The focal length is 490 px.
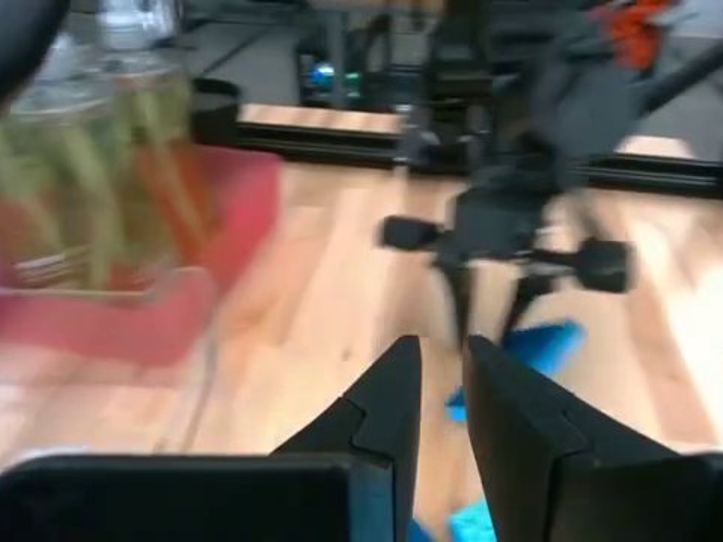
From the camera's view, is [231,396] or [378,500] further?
[231,396]

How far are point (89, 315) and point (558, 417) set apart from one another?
0.368 metres

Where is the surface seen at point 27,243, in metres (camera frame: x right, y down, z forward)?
(-0.243, -0.020, 0.373)

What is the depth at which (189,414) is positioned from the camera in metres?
0.355

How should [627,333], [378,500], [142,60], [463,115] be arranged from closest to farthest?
[378,500]
[142,60]
[627,333]
[463,115]

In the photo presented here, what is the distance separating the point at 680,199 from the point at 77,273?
64.5 cm

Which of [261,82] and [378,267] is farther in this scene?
[261,82]

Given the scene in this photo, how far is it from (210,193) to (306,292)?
0.121 metres

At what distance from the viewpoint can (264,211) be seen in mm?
501

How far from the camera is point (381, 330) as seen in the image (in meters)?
0.414

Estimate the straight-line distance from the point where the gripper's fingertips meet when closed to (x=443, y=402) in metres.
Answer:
0.263

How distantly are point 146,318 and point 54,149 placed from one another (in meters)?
0.121

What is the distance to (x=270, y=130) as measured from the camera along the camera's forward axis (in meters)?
0.698

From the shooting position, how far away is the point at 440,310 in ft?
1.414

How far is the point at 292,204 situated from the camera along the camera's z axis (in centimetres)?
57.5

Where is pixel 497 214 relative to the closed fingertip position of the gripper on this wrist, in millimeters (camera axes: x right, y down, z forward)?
(71, -57, 206)

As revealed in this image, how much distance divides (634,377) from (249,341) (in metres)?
0.312

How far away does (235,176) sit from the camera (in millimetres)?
538

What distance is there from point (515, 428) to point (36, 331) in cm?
42.4

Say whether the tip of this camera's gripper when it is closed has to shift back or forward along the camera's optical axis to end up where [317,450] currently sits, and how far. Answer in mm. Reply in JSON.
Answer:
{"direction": "back", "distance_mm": 49}

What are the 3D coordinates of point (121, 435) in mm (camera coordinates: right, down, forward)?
(-163, 113, 343)

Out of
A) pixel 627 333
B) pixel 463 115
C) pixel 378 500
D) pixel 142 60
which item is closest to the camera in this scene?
pixel 378 500

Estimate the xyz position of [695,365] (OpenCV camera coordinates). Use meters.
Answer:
(0.272, 0.077, 0.375)

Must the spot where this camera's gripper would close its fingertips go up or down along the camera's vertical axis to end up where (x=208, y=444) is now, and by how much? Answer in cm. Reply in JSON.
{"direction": "down", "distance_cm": 9.7}

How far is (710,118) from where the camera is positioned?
2.593 meters

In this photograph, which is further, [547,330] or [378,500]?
[547,330]

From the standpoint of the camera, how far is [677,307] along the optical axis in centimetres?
42.7
